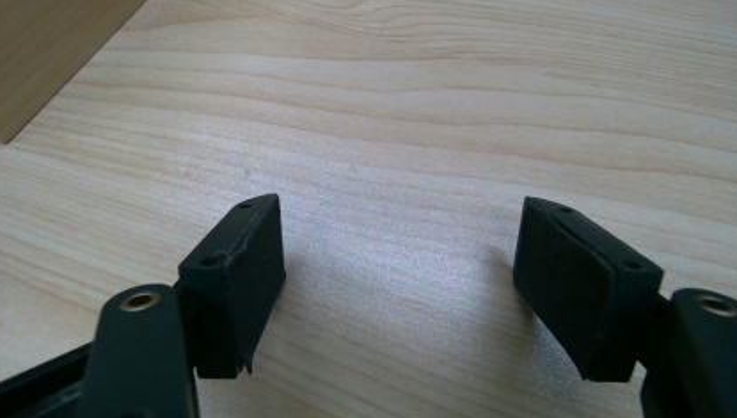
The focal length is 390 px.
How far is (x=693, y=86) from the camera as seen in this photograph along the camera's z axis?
0.460ft

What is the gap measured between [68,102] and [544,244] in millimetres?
160

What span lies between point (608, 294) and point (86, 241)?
0.129 meters

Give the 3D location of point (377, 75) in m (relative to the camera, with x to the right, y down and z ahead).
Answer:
(0.003, -0.049, 0.143)

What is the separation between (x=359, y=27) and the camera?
15.5 centimetres

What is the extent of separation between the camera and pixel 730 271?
0.106 metres

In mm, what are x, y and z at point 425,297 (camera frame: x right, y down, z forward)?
(15, 24, 102)

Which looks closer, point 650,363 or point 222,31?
point 650,363

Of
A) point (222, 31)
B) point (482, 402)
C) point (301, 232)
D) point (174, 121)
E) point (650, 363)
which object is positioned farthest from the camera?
point (222, 31)

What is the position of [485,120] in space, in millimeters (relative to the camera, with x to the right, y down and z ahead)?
(40, -30, 132)

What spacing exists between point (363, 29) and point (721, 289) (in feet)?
0.475

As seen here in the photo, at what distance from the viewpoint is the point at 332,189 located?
0.389 feet

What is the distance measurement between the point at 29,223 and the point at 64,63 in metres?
0.062

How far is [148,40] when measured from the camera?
152mm

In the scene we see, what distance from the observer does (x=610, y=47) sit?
151 mm

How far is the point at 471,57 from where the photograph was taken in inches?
5.79

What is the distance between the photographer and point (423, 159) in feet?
0.407

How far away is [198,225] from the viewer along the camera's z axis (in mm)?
112

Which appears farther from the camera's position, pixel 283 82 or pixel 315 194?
pixel 283 82

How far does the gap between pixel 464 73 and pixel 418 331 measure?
0.096 metres

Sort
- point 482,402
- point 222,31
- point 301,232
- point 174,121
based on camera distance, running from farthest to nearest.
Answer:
1. point 222,31
2. point 174,121
3. point 301,232
4. point 482,402

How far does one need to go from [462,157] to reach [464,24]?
0.068 metres

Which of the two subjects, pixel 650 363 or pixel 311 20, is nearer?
pixel 650 363
